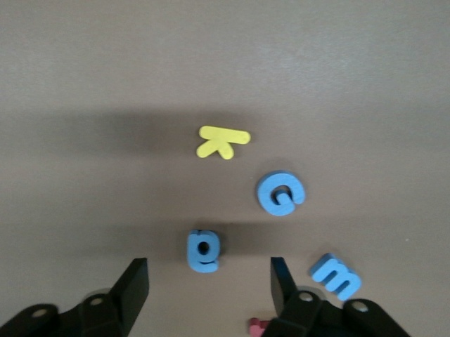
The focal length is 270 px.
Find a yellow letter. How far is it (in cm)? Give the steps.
Pixel: (222, 142)
Edges: (222, 158), (224, 127)
Apparent size = sqrt((224 - 222)^2 + (158 - 127)^2) = 31 px
True size ≈ 2.0 cm
Distance from the camera = focal length * true size / apparent size = 270 * 2.0 / 31 = 17.4 cm
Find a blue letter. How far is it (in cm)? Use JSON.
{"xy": [204, 249], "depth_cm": 21.1}
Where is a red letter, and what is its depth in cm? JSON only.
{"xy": [259, 326], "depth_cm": 22.5}
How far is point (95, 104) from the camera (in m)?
0.185
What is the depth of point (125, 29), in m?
0.173
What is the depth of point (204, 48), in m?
0.175
